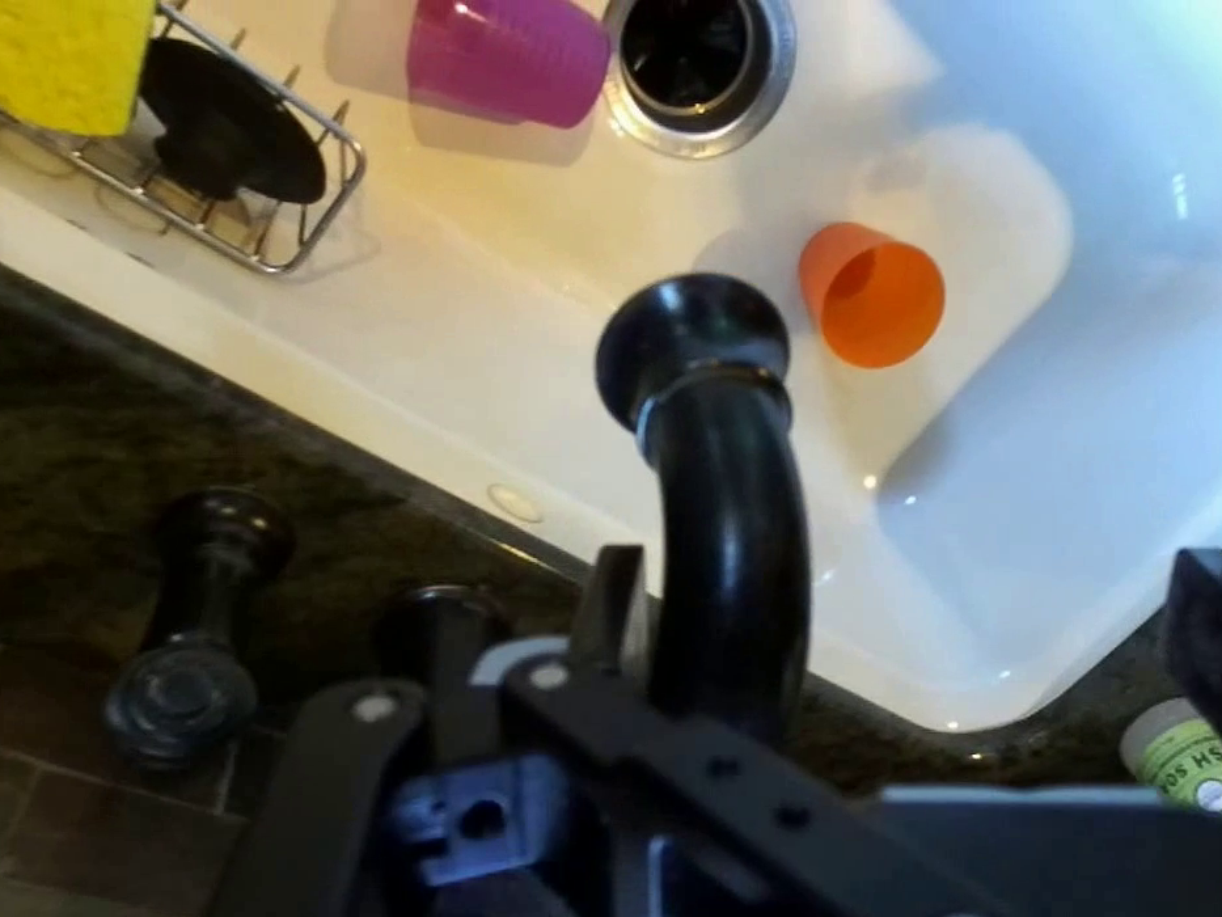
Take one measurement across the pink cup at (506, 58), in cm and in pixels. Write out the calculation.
Actual size ≈ 9.7 cm
Opposite edges: (407, 50), (607, 68)
Size in pixels = √((607 − 407)² + (68 − 50)²) = 201 px
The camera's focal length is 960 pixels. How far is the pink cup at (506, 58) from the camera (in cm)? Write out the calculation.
Depth = focal length × actual size ÷ size in pixels = 960 × 9.7 ÷ 201 = 46.3 cm
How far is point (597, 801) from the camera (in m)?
0.097
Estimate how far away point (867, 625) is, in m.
0.597
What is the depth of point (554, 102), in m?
0.481
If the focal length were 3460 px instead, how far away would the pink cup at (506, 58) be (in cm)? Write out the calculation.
Depth = focal length × actual size ÷ size in pixels = 3460 × 9.7 ÷ 201 = 167.0 cm
